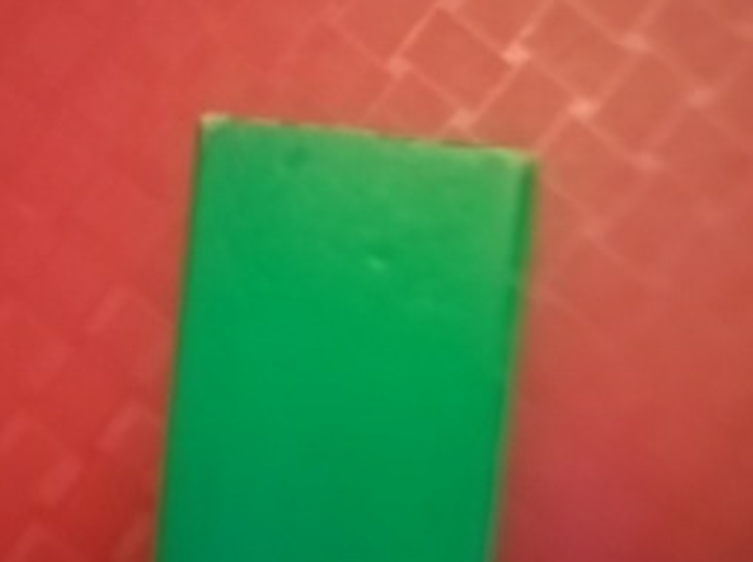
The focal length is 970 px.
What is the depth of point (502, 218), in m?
0.082
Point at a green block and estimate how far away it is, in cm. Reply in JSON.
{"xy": [335, 484], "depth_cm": 8.4}
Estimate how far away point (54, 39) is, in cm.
9.6
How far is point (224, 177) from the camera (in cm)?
8.2
